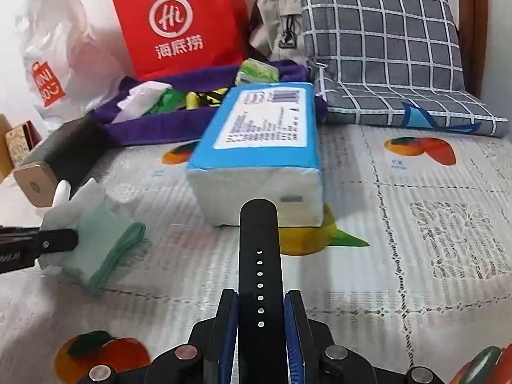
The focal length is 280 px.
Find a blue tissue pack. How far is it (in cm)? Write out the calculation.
Pixel: (259, 147)
Opposite edges: (190, 159), (318, 153)
Span in the image = √((318 - 190)² + (159 - 153)²) = 128 px
Actual span ≈ 8.8 cm
Distance from the camera = focal length · actual span / span in the image = 280 · 8.8 / 128 = 19.2 cm
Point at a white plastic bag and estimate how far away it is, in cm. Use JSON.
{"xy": [73, 74], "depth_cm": 39.8}
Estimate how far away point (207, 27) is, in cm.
40.6
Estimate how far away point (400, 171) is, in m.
0.239
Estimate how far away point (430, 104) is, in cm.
28.6
